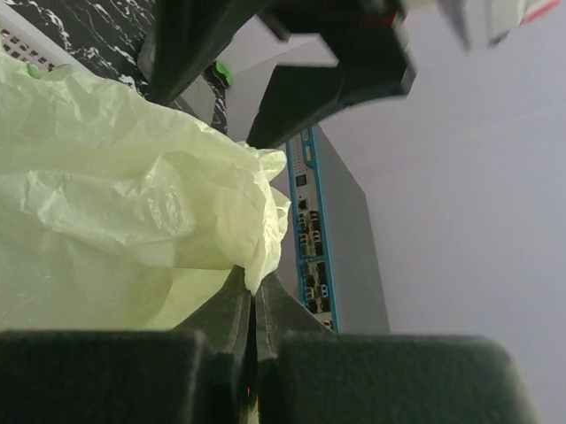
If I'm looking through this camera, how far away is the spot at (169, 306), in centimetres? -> Close to 13.0 cm.
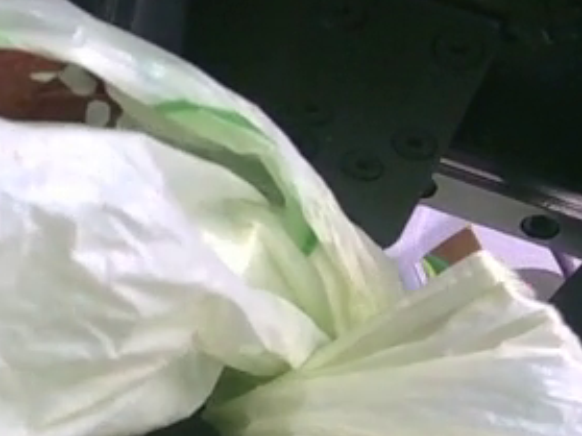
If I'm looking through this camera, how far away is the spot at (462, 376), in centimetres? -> Close to 8.7 cm.
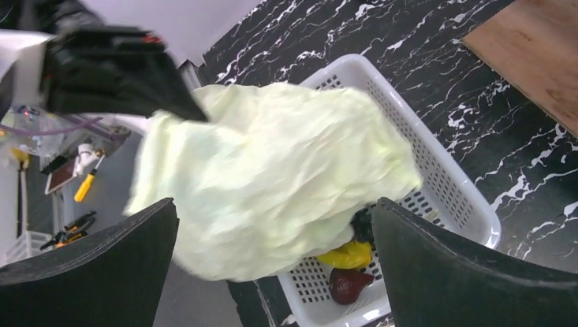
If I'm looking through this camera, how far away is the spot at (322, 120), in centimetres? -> Close to 28.3 cm.
